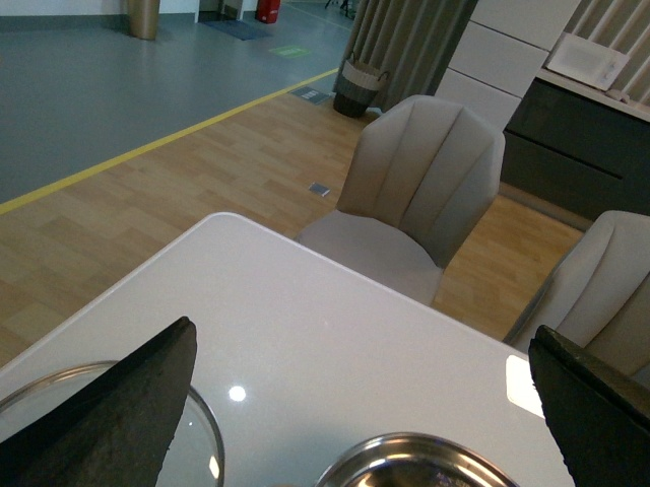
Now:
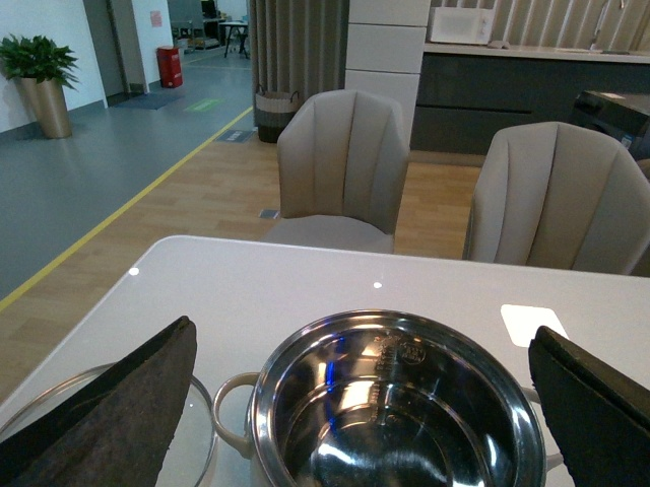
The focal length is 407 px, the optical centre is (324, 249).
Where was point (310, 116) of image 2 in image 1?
[404, 116]
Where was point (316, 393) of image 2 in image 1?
out of view
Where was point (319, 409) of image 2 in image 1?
out of view
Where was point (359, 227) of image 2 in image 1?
[410, 247]
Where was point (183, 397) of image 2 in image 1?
on the gripper
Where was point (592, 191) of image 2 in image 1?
out of view
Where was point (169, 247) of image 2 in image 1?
[222, 225]
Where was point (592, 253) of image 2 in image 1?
out of view
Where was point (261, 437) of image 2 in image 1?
out of view
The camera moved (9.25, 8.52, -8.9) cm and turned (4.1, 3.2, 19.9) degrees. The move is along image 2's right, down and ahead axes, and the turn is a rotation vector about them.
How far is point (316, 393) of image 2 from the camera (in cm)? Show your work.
In image 1: out of view, so can't triangulate
Estimated depth: about 41.7 cm
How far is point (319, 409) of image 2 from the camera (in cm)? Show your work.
In image 1: out of view, so can't triangulate
Estimated depth: about 42.0 cm
